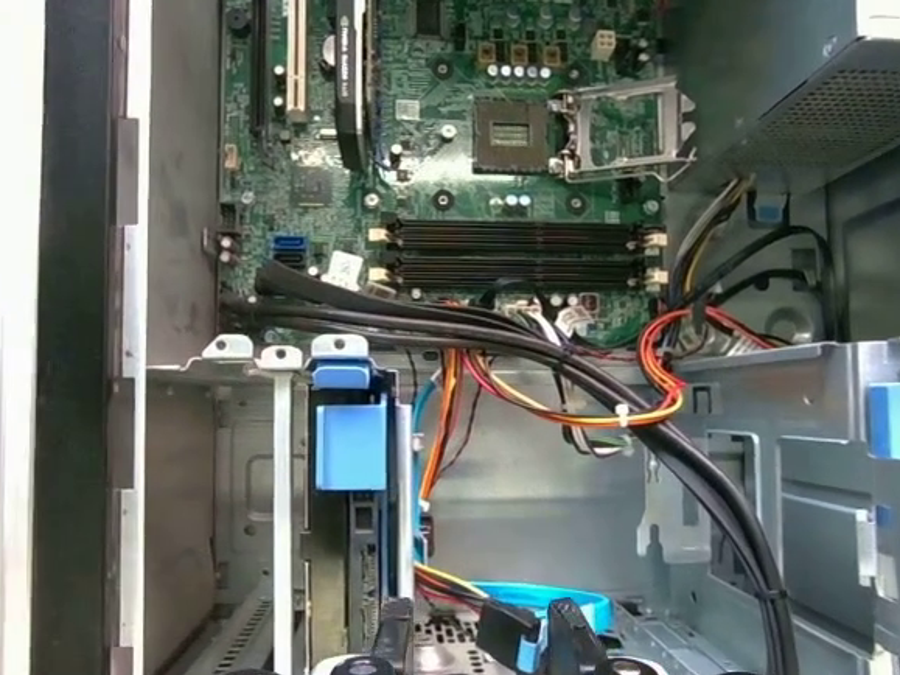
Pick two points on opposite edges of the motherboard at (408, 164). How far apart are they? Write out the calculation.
Real size: about 23.5 cm
Edge pixels: (222, 158), (660, 174)
Apparent size = sqrt((660 - 222)^2 + (174 - 158)^2) = 438 px
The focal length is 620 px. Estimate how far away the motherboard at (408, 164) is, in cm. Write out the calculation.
Distance = focal length * real size / apparent size = 620 * 23.5 / 438 = 33.3 cm
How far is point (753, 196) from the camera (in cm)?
36.1
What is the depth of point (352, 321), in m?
0.261
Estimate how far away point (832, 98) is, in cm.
25.2
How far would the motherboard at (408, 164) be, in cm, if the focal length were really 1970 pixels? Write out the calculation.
Distance = focal length * real size / apparent size = 1970 * 23.5 / 438 = 105.7 cm
